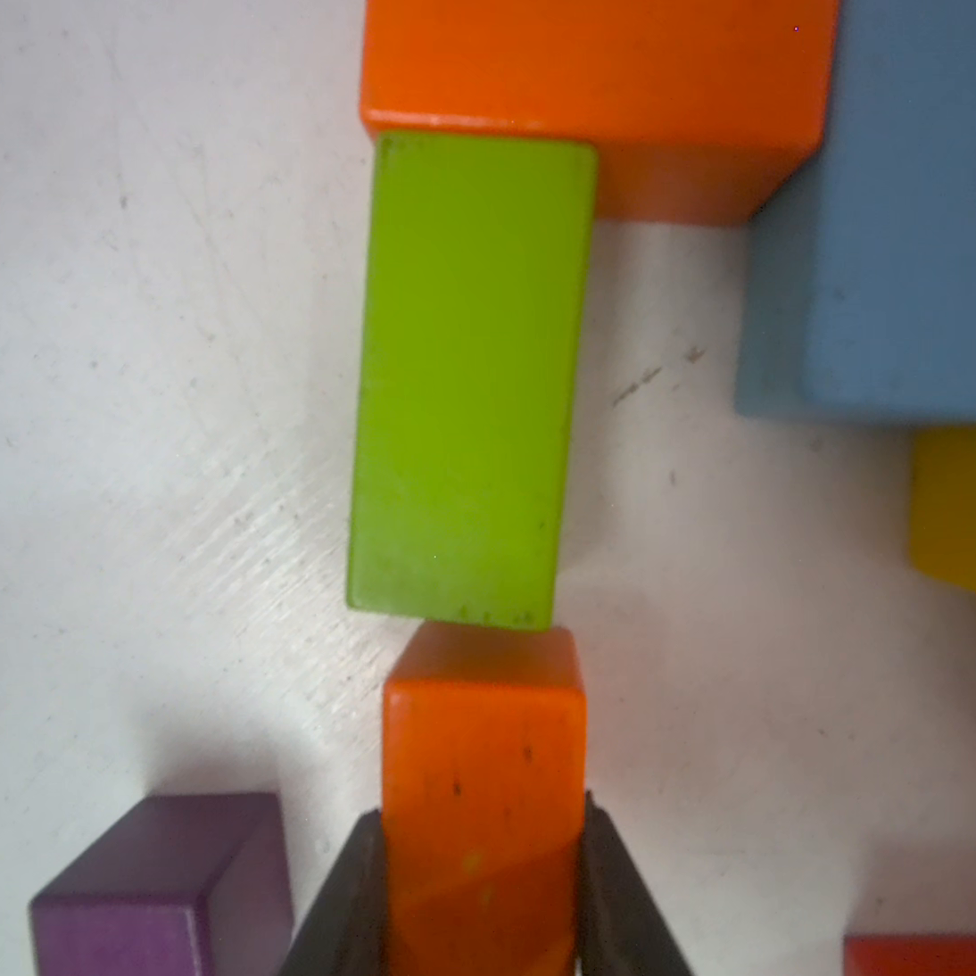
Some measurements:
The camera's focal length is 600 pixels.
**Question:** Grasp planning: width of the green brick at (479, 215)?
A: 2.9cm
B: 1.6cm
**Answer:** A

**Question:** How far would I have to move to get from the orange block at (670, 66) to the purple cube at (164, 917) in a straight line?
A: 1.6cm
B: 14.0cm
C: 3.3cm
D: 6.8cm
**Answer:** B

